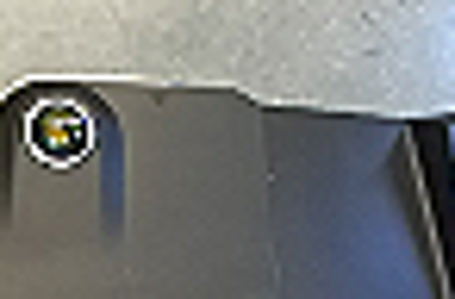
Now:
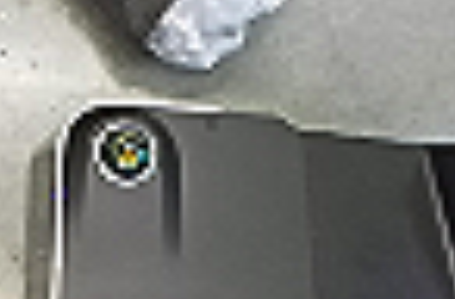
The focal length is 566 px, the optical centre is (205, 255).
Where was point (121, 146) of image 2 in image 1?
[54, 123]
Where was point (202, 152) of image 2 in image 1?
[149, 130]
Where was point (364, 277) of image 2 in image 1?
[334, 263]
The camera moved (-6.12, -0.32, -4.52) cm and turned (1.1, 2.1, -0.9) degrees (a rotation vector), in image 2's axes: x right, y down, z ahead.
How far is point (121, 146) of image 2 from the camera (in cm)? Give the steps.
Same point in image 1: (54, 123)
Lens distortion: small
Corrected for the turn = (54, 123) rotated by (-1.1, -2.1, 0.9) degrees = (34, 131)
Disparity in x = 34 - 121 = -87 px
Pixels from centre = 34 - 205 = -171 px
Depth = (focal length * move right - pixels from centre * move ahead) / disparity = (566 * (-6.12) - (-171) * (-4.52)) / (-87) = (-3463.92 - 772.92) / (-87) = -4236.84 / (-87) = 48.7 cm
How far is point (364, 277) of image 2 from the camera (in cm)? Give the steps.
Same point in image 1: (334, 263)
Lens distortion: small
Corrected for the turn = (334, 263) rotated by (-1.1, -2.1, 0.9) degrees = (312, 276)
Disparity in x = 312 - 364 = -52 px
Pixels from centre = 312 - 205 = 107 px
Depth = (focal length * move right - pixels from centre * move ahead) / disparity = (566 * (-6.12) - 107 * (-4.52)) / (-52) = (-3463.92 - (-483.64)) / (-52) = -2980.28 / (-52) = 57.3 cm
